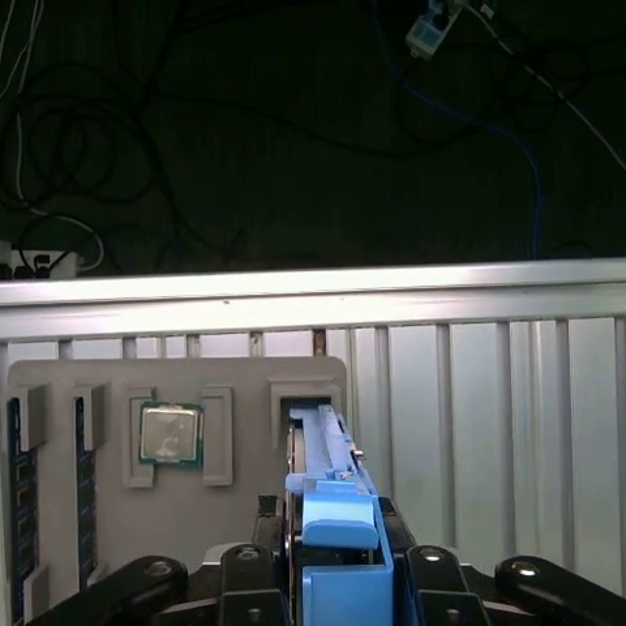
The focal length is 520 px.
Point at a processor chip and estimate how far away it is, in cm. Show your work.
Pixel: (171, 427)
Edge pixels: (141, 433), (200, 433)
Apparent size = 200 - 141 = 59 px
True size: about 3.5 cm
Depth = focal length * true size / apparent size = 520 * 3.5 / 59 = 30.8 cm
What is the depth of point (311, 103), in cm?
116.4
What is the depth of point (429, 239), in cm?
118.5
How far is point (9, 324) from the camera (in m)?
0.320
